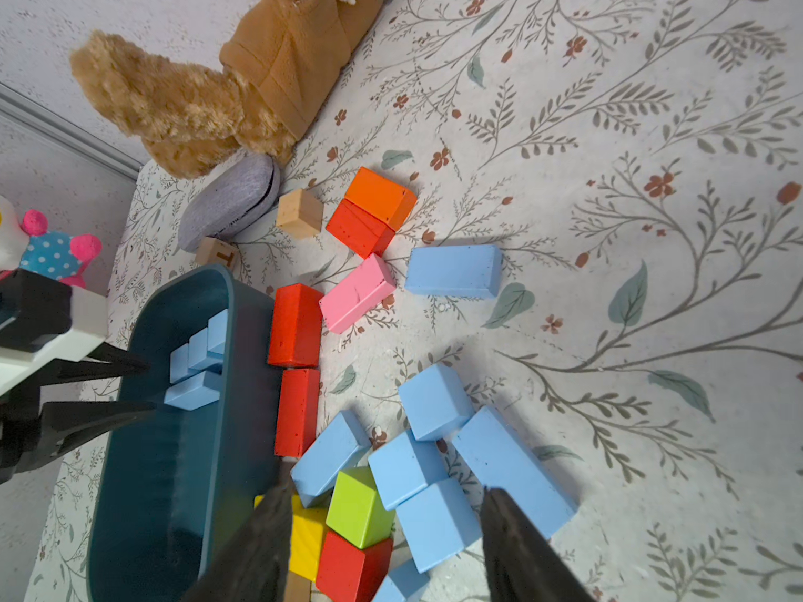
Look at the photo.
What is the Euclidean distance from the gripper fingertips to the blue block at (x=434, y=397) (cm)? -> 11 centimetres.
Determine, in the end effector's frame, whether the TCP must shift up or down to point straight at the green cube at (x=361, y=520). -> Down.
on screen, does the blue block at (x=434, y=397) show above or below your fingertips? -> Above.
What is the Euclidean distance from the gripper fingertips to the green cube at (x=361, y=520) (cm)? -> 13 centimetres.
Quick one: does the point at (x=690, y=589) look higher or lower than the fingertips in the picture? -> Lower.
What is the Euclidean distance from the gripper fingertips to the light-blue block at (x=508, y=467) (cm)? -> 11 centimetres.
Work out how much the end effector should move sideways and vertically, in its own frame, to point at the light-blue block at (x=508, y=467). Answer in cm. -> Right 6 centimetres, down 6 centimetres.
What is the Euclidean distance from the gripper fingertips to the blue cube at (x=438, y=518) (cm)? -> 10 centimetres.
